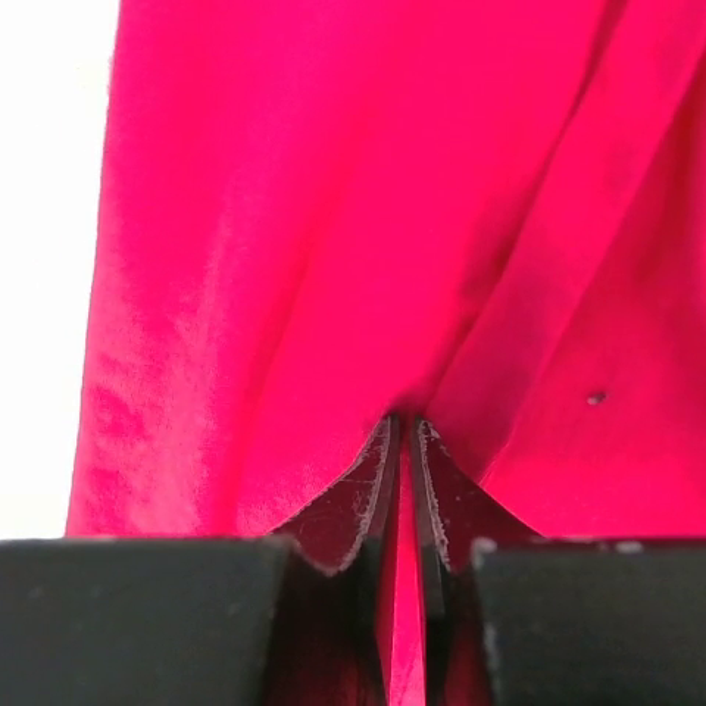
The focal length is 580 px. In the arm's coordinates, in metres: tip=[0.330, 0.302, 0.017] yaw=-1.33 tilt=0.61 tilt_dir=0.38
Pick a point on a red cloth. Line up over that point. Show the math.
Red cloth: at (577, 231)
Spot straight below the gripper: (404, 434)
Error right in the picture ≈ 0.038 m
Error up in the picture ≈ 0.051 m
Picture right, in the arm's axes = (cos(yaw), sin(yaw)) = (cos(-1.33), sin(-1.33)) = (0.238, -0.971)
Picture up, in the arm's axes = (-sin(yaw), cos(yaw)) = (0.971, 0.238)
Move = error right * picture right + error up * picture up = 0.038 * (0.238, -0.971) + 0.051 * (0.971, 0.238) = (0.059, -0.025) m
Target = tip + move = (0.330, 0.302) + (0.059, -0.025) = (0.389, 0.277) m
Distance to move = sqrt(0.059^2 + (-0.025)^2) = 0.064 m
Lined up already (within 0.02 m)? 0.064 >= 0.02, so no
